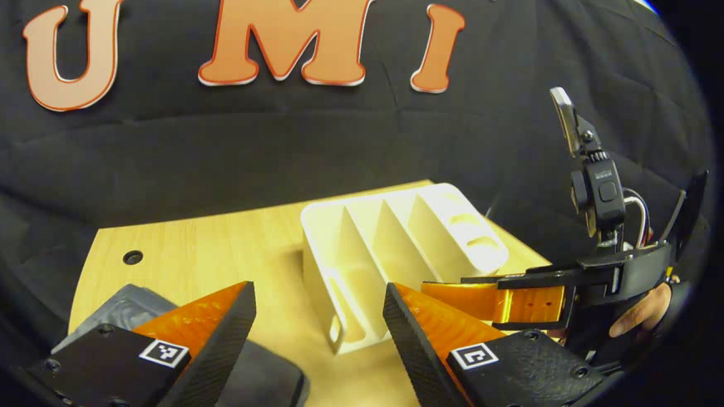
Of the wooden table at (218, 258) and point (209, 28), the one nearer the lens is point (209, 28).
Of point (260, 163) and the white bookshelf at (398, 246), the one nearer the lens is the white bookshelf at (398, 246).
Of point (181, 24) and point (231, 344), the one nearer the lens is point (231, 344).
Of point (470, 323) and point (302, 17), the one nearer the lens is point (470, 323).
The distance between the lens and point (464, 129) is 89.6 centimeters.
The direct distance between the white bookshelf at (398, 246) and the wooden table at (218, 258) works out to 40.5 centimeters.
